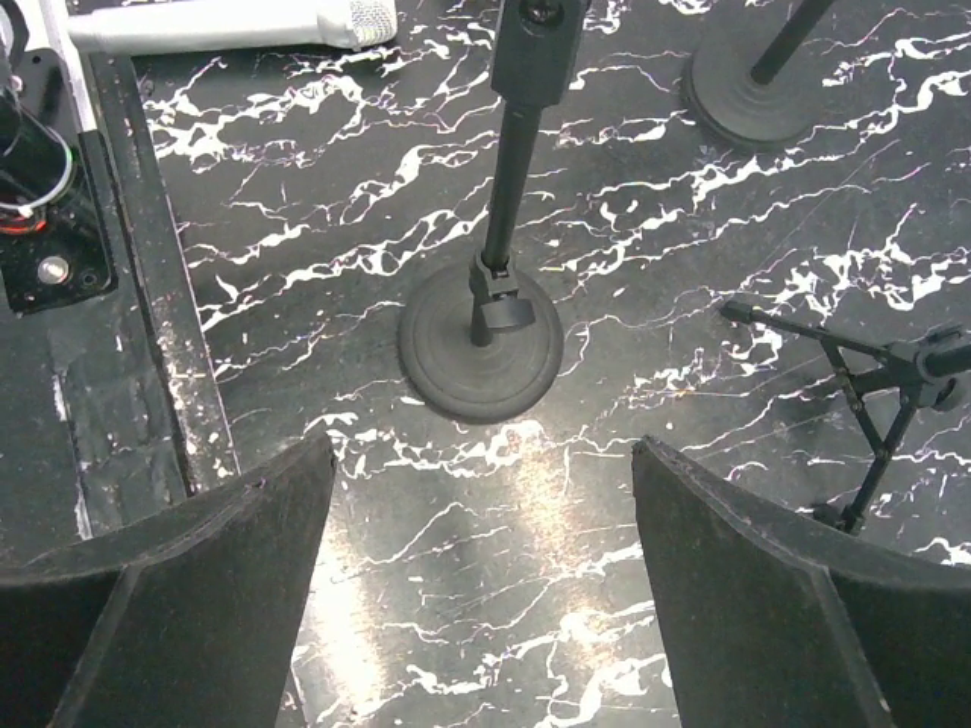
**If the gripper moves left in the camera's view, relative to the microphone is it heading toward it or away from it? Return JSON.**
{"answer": "toward it"}

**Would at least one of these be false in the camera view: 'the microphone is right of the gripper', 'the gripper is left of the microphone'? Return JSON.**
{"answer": "yes"}

